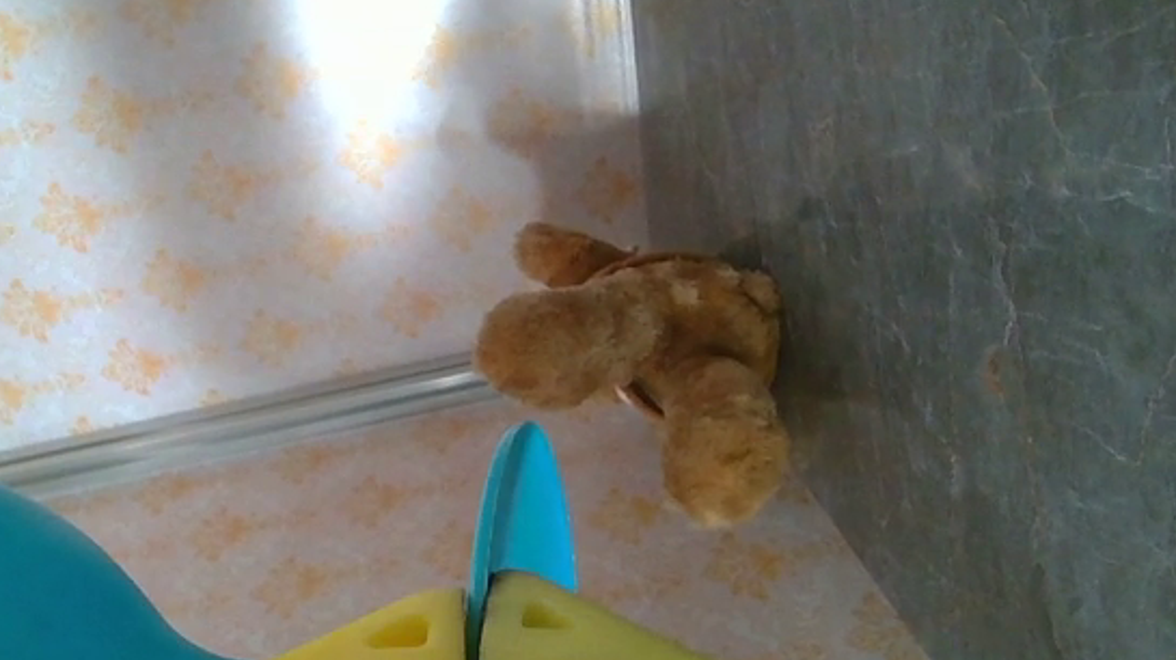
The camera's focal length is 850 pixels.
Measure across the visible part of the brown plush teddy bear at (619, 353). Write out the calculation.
Actual size ≈ 14.5 cm
Edges: (497, 304), (777, 417)
Size in the image = √((777 - 497)² + (417 - 304)²) = 302 px
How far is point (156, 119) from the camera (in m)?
0.65
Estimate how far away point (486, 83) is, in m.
0.67
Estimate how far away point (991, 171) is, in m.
0.28
